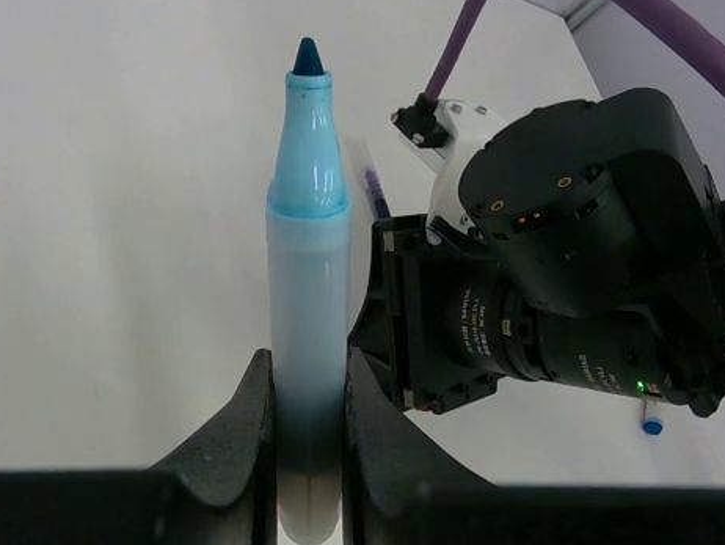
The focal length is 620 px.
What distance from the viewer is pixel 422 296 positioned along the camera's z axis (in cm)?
29.4

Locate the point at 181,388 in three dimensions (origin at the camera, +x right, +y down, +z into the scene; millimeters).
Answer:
(-98, 63, 325)

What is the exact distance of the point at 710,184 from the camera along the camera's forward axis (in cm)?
21.9

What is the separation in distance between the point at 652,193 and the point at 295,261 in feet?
0.440

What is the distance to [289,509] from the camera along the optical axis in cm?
12.1

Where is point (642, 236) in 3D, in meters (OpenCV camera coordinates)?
(0.089, -0.011, 0.203)

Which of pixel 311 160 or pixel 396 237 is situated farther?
pixel 396 237

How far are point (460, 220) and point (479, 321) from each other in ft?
0.158

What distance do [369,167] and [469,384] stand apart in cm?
23.2

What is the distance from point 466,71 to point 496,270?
0.445 m

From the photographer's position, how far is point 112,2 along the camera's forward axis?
0.413 meters

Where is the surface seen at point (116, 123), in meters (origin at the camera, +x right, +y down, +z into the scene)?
(-0.152, -0.093, 0.372)

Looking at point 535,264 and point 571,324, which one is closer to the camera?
point 535,264

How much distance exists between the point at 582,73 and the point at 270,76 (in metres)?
0.546

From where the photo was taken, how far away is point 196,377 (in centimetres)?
33.3

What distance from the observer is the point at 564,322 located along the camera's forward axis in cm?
24.8

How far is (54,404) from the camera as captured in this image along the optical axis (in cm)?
28.3

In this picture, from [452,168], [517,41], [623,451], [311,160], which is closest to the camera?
[311,160]

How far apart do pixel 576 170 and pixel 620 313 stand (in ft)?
0.218

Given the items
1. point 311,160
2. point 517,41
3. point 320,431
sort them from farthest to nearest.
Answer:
point 517,41
point 320,431
point 311,160

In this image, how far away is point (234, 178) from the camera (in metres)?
0.410

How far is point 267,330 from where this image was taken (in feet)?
1.227

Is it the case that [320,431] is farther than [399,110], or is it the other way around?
[399,110]
